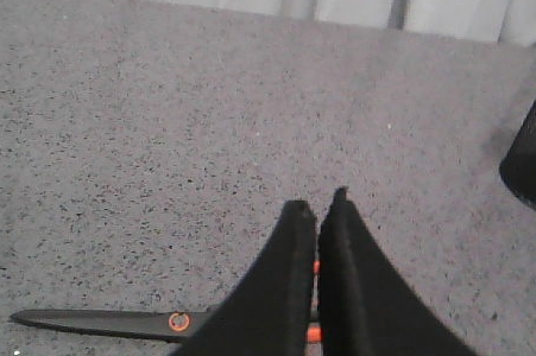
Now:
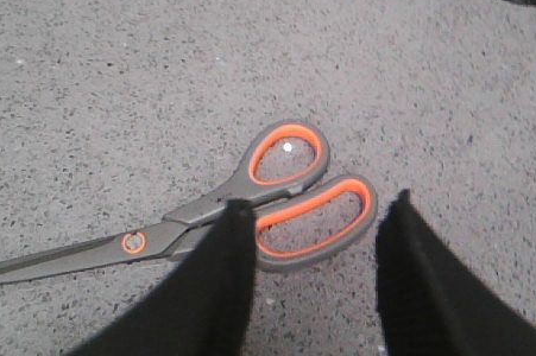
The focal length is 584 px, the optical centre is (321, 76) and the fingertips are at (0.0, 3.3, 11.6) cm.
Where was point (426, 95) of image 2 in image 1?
[456, 269]
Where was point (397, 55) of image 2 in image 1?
[434, 230]
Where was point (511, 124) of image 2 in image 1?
[534, 313]
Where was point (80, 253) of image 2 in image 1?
[131, 319]
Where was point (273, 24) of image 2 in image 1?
[330, 181]
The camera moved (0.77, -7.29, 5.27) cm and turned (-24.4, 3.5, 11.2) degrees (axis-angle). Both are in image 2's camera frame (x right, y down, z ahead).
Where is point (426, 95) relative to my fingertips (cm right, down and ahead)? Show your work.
Same point in image 1: (456, 269)
Lens distortion: small
Without the rotation = (456, 269) rotated by (24.4, -3.5, -11.2) degrees = (424, -11)
Shift in y = -11 - 95 = -106 px
Pixels from centre = -11 - 76 = -87 px
Depth = (focal length · move down - pixels from centre · move ahead) / shift = (584 · (-7.29) - (-87) · 5.27) / (-106) = (-4257.36 - (-458.49)) / (-106) = -3798.87 / (-106) = 35.8 cm
Right of the camera = (x - centre x) · depth / focal length = (426 - 321) · 35.8 / 584 = 6.4 cm
Down from the camera = (y - centre y) · depth / focal length = (95 - 76) · 35.8 / 584 = 1.2 cm
From the fingertips = (right, down, depth) - fingertips = (6.4, 1.2, 35.8) - (0.0, 3.3, 11.6) = (6.4, -2.1, 24.2) cm
If I closed now, would that point be between the fingertips? no
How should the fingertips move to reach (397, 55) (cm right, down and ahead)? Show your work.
Same point in image 1: (434, 230)
Lens distortion: small
Without the rotation = (434, 230) rotated by (24.4, -3.5, -11.2) degrees = (399, -43)
Shift in y = -43 - 55 = -98 px
Pixels from centre = -43 - 76 = -119 px
Depth = (focal length · move down - pixels from centre · move ahead) / shift = (584 · (-7.29) - (-119) · 5.27) / (-98) = (-4257.36 - (-627.13)) / (-98) = -3630.23 / (-98) = 37.0 cm
Right of the camera = (x - centre x) · depth / focal length = (397 - 321) · 37.0 / 584 = 4.8 cm
Down from the camera = (y - centre y) · depth / focal length = (55 - 76) · 37.0 / 584 = -1.3 cm
From the fingertips = (right, down, depth) - fingertips = (4.8, -1.3, 37.0) - (0.0, 3.3, 11.6) = (4.8, -4.6, 25.4) cm
If I closed now, would that point be between the fingertips? no
